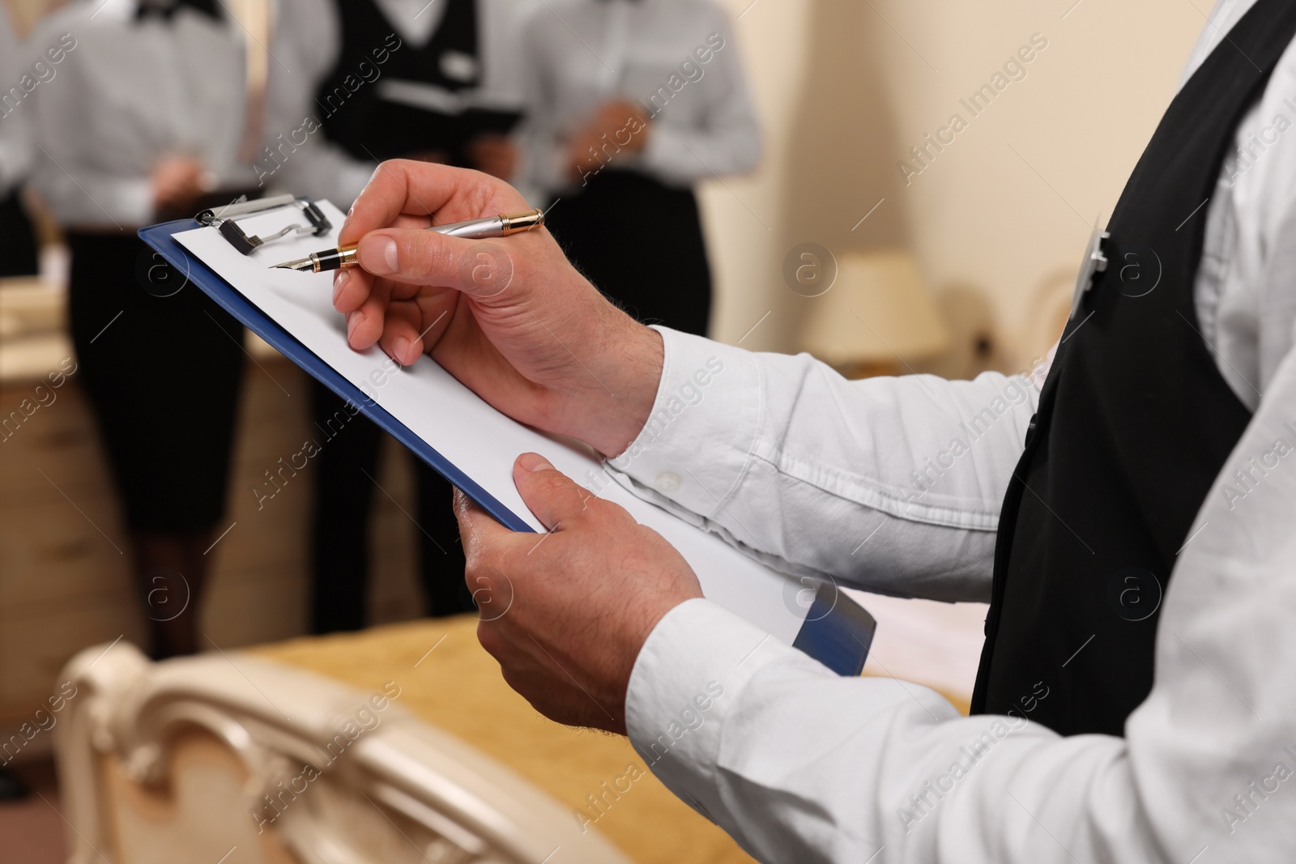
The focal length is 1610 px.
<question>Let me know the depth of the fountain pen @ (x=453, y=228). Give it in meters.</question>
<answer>0.757 meters, roughly.</answer>
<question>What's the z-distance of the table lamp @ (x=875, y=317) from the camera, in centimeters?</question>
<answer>It's 229.0 centimeters away.</answer>
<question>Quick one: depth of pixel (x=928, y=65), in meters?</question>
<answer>I'd say 2.244 meters.</answer>
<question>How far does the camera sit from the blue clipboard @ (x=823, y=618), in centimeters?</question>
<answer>Close to 75.6 centimeters.</answer>
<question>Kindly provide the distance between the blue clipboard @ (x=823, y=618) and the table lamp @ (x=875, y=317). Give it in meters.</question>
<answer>I get 1.572 meters.</answer>
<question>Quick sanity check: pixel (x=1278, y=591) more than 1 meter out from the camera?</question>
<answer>Nope</answer>
